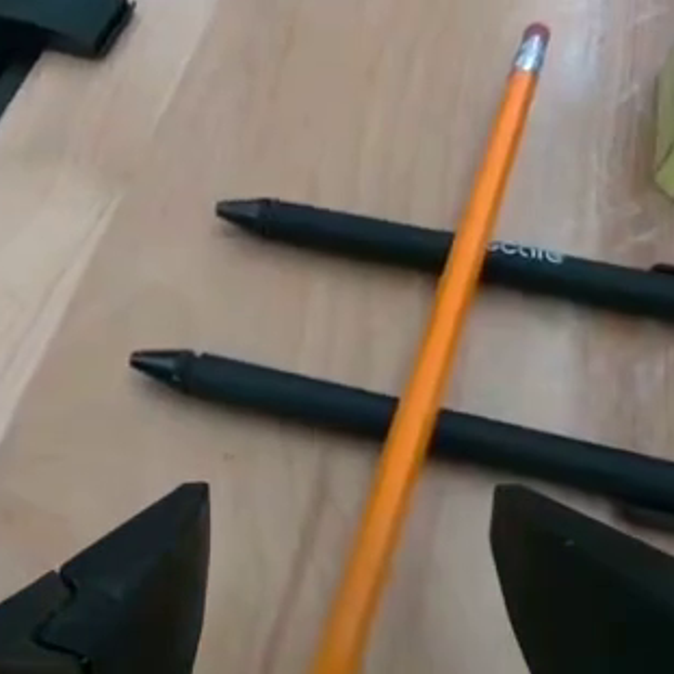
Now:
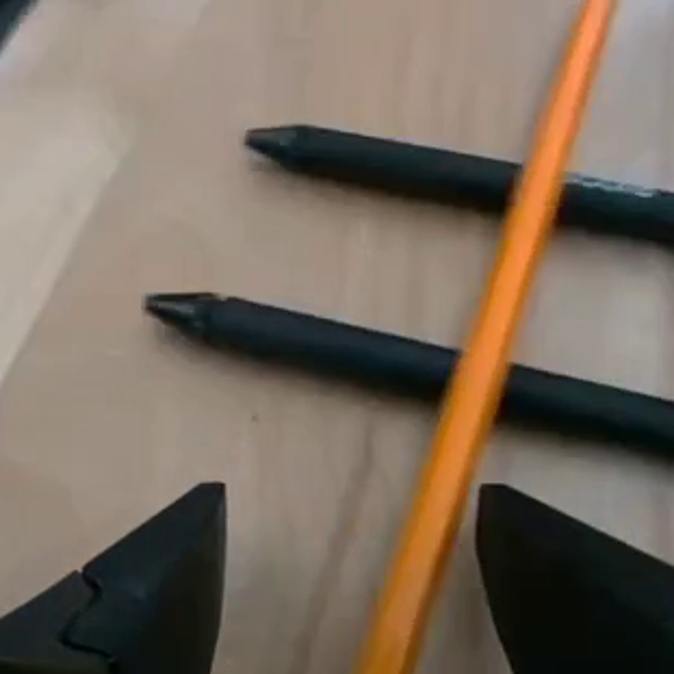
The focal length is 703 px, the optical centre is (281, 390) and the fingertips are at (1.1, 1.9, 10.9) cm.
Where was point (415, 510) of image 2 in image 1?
[361, 534]
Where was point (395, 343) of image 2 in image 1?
[345, 392]
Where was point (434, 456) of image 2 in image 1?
[377, 487]
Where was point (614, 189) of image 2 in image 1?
[530, 255]
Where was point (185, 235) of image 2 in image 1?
[165, 296]
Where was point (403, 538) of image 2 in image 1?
[352, 558]
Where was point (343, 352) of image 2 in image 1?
[301, 400]
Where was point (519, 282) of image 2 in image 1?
[448, 338]
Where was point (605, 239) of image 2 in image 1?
[525, 297]
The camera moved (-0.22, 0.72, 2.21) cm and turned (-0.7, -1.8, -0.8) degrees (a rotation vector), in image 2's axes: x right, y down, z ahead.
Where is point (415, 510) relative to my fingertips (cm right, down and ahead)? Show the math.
Same point in image 1: (361, 534)
Lens distortion: small
With the camera's turn undone = (361, 534) rotated by (0.7, 1.8, 0.8) degrees = (381, 527)
Shift in x = 381 − 415 = -34 px
Pixels from centre = 381 − 281 = 100 px
Depth = (focal length × move right − pixels from centre × move ahead) ÷ shift = (703 × (-0.22) − 100 × 2.21) ÷ (-34) = (-154.66 − 221) ÷ (-34) = -375.66 ÷ (-34) = 11.0 cm
Right of the camera = (x − centre x) × depth ÷ focal length = (415 − 281) × 11.0 ÷ 703 = 2.1 cm
Down from the camera = (y − centre y) × depth ÷ focal length = (510 − 390) × 11.0 ÷ 703 = 1.9 cm
Offset = (right, down, depth) − fingertips = (2.1, 1.9, 11.0) − (1.1, 1.9, 10.9) = (1.0, 0.0, 0.1) cm
Is that point where the fingertips would close? yes
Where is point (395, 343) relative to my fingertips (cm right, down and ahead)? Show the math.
Same point in image 1: (345, 392)
Lens distortion: small
With the camera's turn undone = (345, 392) rotated by (0.7, 1.8, 0.8) degrees = (367, 384)
Shift in y = 384 − 343 = 41 px
Pixels from centre = 384 − 390 = -6 px
Depth = (focal length × move down − pixels from centre × move ahead) ÷ shift = (703 × 0.72 − (-6) × 2.21) ÷ 41 = (506.16 − (-13.26)) ÷ 41 = 519.42 ÷ 41 = 12.7 cm
Right of the camera = (x − centre x) × depth ÷ focal length = (395 − 281) × 12.7 ÷ 703 = 2.1 cm
Down from the camera = (y − centre y) × depth ÷ focal length = (343 − 390) × 12.7 ÷ 703 = -0.8 cm
Offset = (right, down, depth) − fingertips = (2.1, -0.8, 12.7) − (1.1, 1.9, 10.9) = (1.0, -2.7, 1.8) cm
Is that point where the fingertips would close? no
